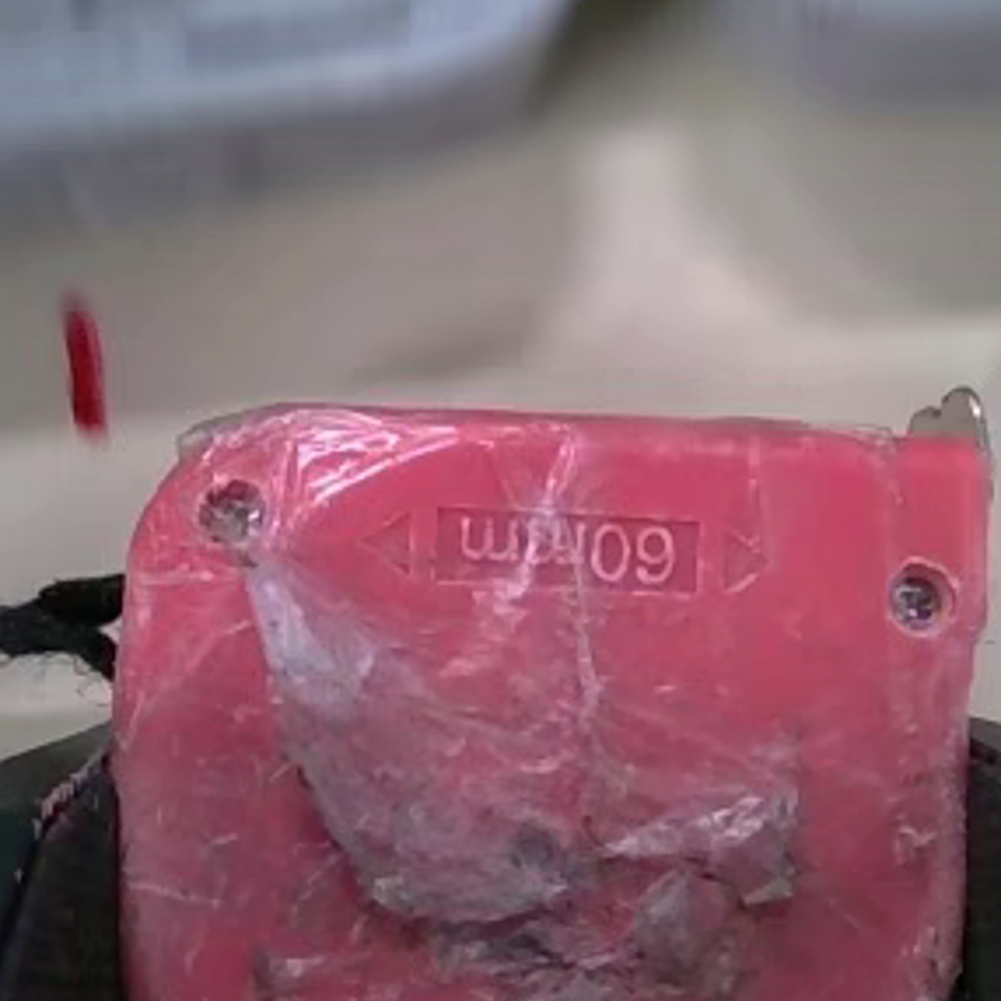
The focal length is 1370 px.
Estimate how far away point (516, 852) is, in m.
0.085
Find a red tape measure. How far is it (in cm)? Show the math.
Position in the image: (551, 894)
Endpoints: (122, 858), (962, 837)
Size in the image = √((962 − 122)² + (858 − 837)²) = 840 px
True size ≈ 5.4 cm
Depth = focal length × true size / size in the image = 1370 × 5.4 / 840 = 8.8 cm
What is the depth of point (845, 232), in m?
0.106
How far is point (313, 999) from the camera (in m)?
0.086
